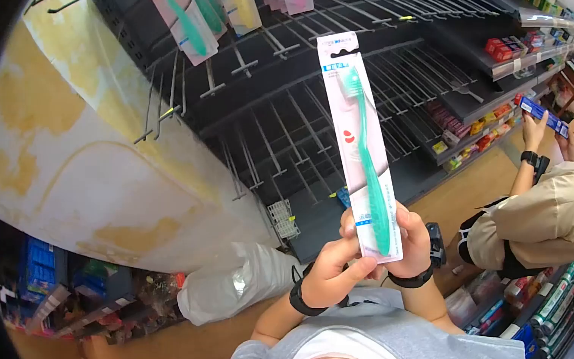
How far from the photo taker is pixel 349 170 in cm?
20.4

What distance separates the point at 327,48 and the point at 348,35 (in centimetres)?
2.5

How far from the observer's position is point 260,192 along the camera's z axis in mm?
1280

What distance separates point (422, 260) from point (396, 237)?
2.47 inches

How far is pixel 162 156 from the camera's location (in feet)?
1.520

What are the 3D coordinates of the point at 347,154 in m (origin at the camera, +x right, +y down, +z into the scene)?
(0.054, -0.022, 0.204)

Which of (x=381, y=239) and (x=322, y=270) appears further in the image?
(x=322, y=270)

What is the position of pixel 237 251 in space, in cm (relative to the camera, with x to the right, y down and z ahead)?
(-18.5, 25.3, 79.5)

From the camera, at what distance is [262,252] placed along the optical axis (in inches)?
38.89

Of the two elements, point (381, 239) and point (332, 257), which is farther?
point (332, 257)

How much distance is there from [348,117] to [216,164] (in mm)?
639

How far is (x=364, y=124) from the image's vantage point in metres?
0.188

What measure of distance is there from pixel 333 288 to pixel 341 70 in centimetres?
21.5

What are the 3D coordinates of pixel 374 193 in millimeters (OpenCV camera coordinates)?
(75, 12, 188)

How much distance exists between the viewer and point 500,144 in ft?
4.242

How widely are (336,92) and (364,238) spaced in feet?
0.454

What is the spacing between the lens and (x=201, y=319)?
802mm

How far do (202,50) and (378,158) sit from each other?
263 millimetres

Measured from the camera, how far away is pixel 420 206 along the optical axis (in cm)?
129.8

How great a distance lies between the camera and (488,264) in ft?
1.594
